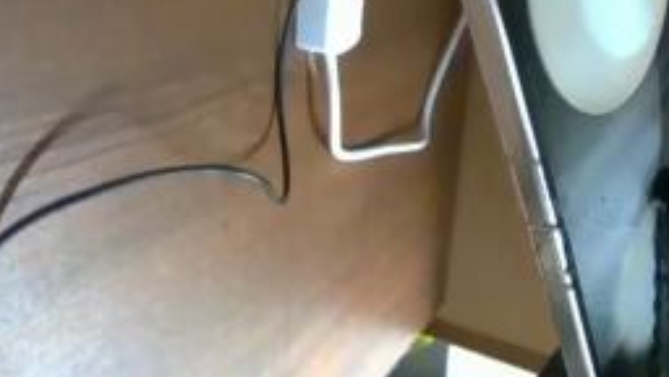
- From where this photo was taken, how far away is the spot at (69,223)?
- It's roughly 0.426 meters from the lens.
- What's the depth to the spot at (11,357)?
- That's 0.413 meters.
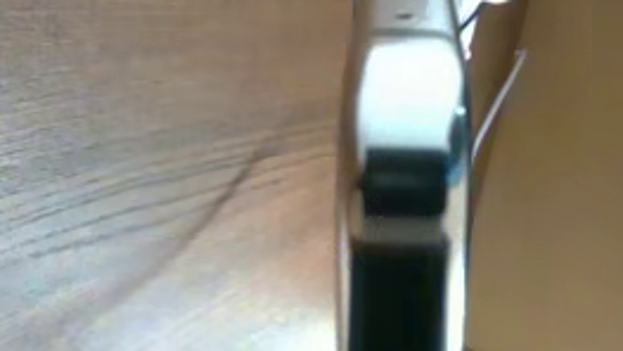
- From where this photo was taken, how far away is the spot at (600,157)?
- It's roughly 0.991 meters from the lens.
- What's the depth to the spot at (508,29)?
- That's 0.933 meters.
